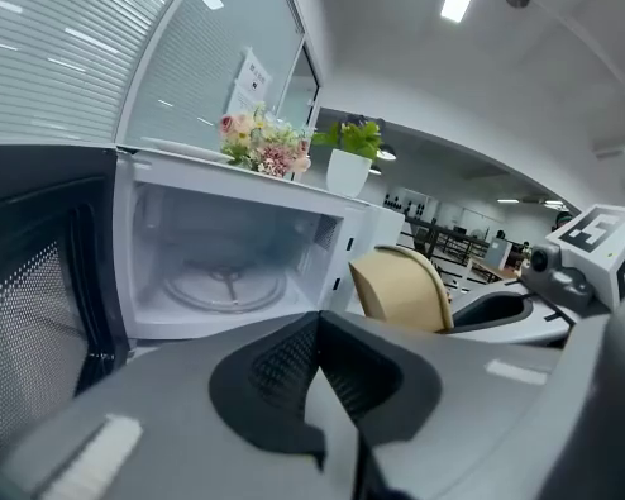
the open chamber at column 229, row 243 distance from viewpoint - 43.8 centimeters
point column 266, row 157 camera range - 27.5 centimeters
closer one (point column 447, row 200, point column 278, row 250) - Point column 278, row 250
estimated depth of point column 163, row 113 - 53.5 centimeters
point column 289, row 119 camera range - 170.1 centimeters
farther one between point column 272, row 193 and point column 170, row 294 - Point column 170, row 294
